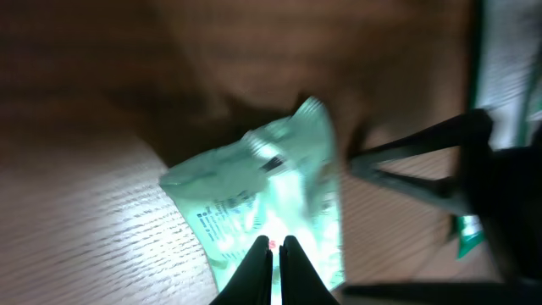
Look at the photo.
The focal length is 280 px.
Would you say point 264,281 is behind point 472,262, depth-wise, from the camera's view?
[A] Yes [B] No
B
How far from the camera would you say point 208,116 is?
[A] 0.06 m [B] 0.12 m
B
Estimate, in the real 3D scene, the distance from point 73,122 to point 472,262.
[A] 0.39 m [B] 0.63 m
A
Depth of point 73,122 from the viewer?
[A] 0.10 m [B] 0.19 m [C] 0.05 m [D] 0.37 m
A
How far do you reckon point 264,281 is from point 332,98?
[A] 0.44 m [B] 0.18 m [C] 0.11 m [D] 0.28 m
C
